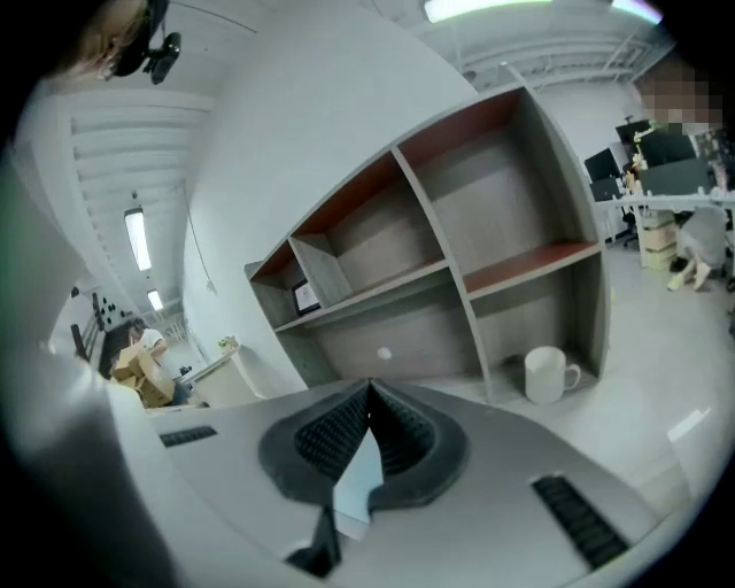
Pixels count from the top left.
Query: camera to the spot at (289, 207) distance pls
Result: 55.2 cm
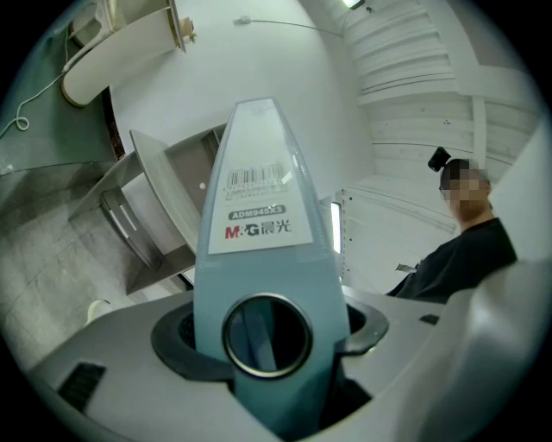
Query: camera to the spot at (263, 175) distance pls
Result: 10.5 cm
